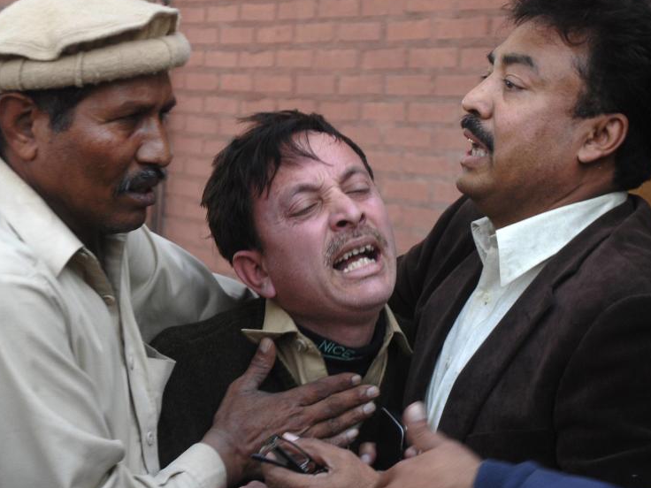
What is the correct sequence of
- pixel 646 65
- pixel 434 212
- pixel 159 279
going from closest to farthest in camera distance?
pixel 646 65, pixel 159 279, pixel 434 212

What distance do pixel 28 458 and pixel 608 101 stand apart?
1482 millimetres

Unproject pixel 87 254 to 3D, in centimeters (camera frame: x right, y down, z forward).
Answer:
(-51, 2, 241)

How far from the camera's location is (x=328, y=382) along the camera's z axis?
8.83 ft

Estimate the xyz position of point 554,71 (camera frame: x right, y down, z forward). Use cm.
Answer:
(53, -40, 262)

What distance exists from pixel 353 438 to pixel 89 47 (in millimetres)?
1074

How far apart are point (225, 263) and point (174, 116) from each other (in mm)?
959

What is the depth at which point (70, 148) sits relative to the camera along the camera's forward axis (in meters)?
2.40

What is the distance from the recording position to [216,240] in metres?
3.01

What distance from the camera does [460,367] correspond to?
8.46 ft

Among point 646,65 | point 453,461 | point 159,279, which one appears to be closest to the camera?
point 453,461

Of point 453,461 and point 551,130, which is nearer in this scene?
point 453,461

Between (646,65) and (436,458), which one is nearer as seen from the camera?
(436,458)

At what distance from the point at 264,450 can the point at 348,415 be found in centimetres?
23

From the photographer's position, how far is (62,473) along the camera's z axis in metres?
2.13

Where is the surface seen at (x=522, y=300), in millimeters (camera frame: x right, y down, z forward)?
(432, 123, 2494)

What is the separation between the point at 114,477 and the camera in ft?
7.37

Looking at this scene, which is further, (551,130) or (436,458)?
(551,130)

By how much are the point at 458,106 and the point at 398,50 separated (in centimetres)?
43

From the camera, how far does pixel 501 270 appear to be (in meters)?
2.62

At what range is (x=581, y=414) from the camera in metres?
2.21

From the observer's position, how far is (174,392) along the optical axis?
273cm

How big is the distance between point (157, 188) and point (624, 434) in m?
4.12
